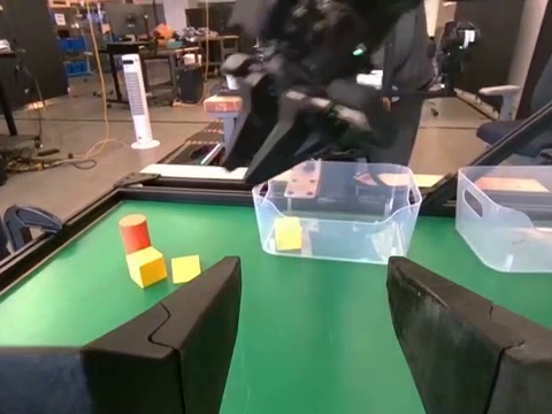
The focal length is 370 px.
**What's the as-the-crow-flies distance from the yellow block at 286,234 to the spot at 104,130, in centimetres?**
approx. 438.3 cm

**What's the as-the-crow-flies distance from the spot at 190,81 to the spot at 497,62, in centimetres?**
approx. 373.3 cm

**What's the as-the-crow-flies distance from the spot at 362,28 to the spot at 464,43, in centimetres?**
approx. 120.6 cm

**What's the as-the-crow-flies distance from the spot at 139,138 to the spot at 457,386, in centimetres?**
approx. 401.6 cm

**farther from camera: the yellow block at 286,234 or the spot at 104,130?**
the spot at 104,130

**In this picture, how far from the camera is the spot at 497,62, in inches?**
approx. 139.8 in

